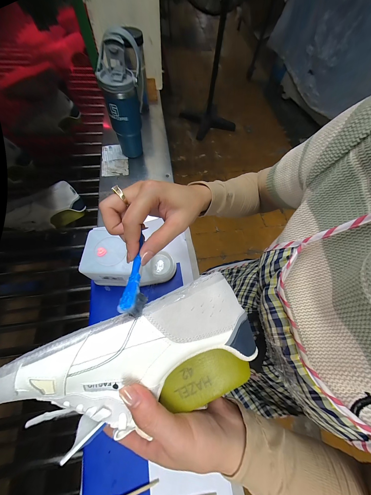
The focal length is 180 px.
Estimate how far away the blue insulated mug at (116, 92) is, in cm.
51.4
